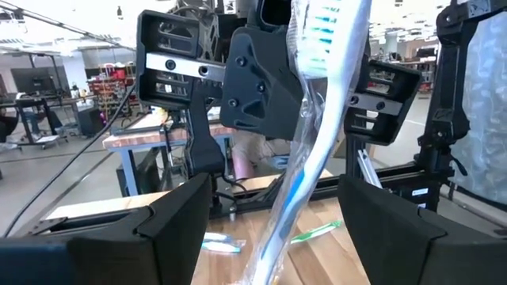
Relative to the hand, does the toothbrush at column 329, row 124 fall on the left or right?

Right.

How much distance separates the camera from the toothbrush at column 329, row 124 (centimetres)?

9.2 centimeters.

